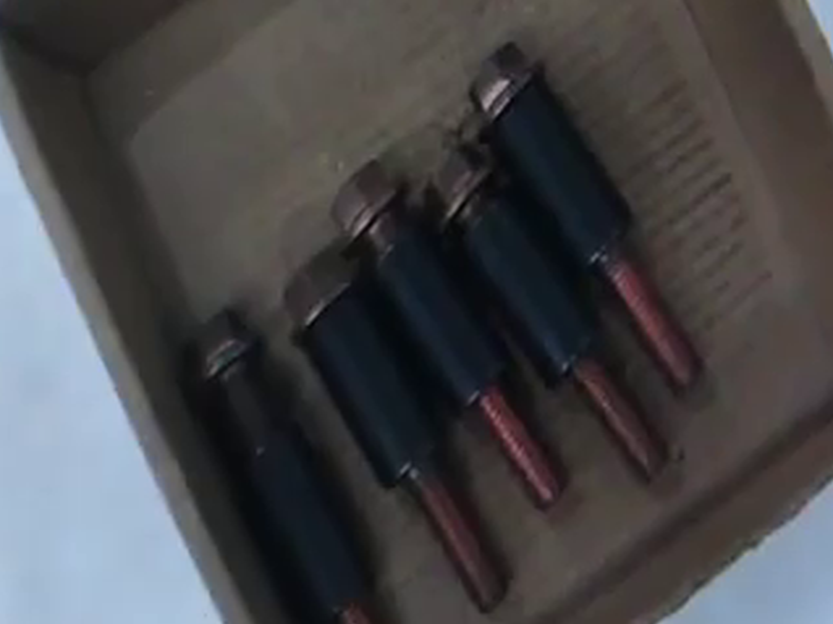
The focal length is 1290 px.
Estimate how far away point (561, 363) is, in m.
0.278
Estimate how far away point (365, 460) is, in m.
0.295
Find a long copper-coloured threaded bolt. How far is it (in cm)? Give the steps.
Position in the image: (611, 399)
Opposite edges: (582, 359), (659, 471)
Apparent span = √((659 - 582)² + (471 - 359)²) = 136 px
Real span ≈ 3.0 cm
Distance from the camera = focal length × real span / apparent span = 1290 × 3.0 / 136 = 28.5 cm
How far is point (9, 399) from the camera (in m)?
0.290
